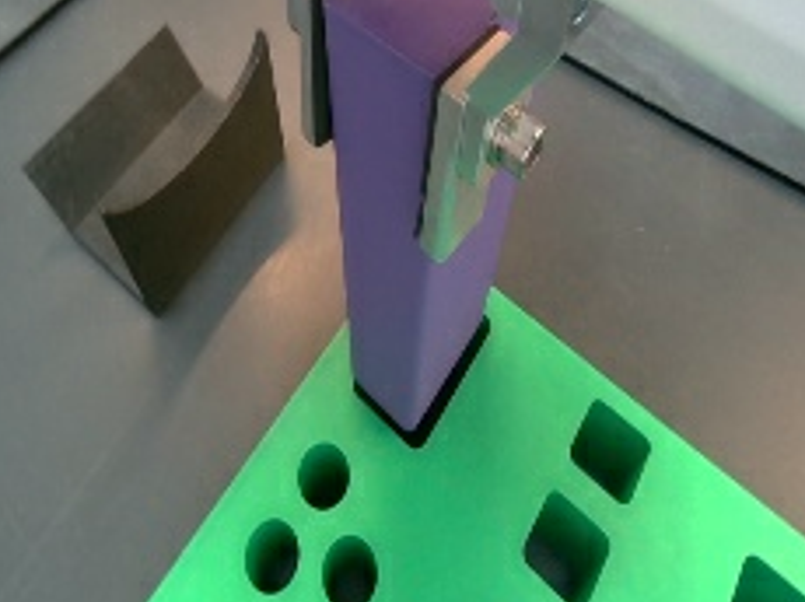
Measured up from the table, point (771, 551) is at 2 inches.
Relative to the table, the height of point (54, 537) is 0 inches.
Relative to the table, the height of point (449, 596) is 2 inches.
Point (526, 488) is 2 inches above the table.
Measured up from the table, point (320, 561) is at 2 inches.
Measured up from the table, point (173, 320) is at 0 inches.
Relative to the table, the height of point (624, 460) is 1 inch.
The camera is 11 inches above the table.
